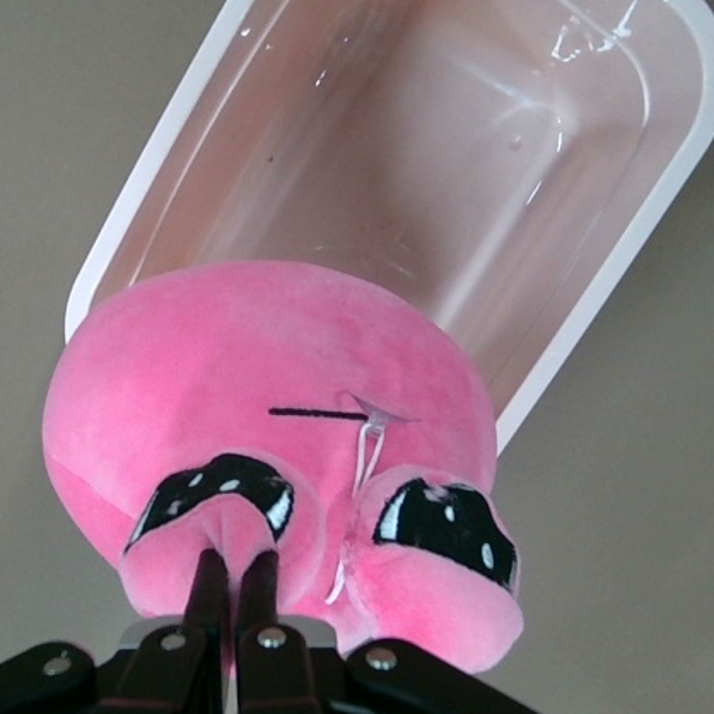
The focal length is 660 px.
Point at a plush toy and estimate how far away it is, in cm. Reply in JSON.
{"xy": [241, 410], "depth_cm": 20.9}
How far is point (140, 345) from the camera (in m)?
0.228
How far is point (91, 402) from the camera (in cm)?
22.2
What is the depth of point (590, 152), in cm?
42.6
